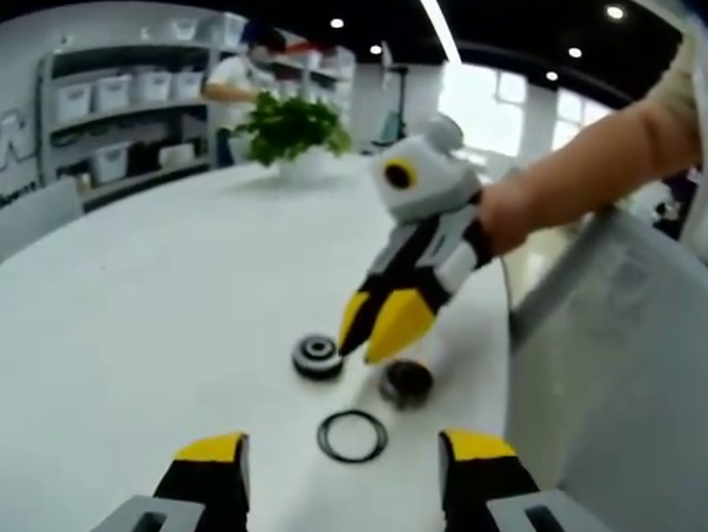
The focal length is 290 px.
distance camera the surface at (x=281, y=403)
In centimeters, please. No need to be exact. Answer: Looks like 20 cm.
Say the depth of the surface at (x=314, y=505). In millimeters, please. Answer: Looks like 130 mm.
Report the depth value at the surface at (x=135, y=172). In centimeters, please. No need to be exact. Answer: 170 cm from the camera.
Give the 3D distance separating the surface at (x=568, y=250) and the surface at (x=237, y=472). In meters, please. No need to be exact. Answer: Close to 0.37 m.
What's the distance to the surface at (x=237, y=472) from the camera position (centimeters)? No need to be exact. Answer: Depth: 7 cm.
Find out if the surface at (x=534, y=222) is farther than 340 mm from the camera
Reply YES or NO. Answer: NO
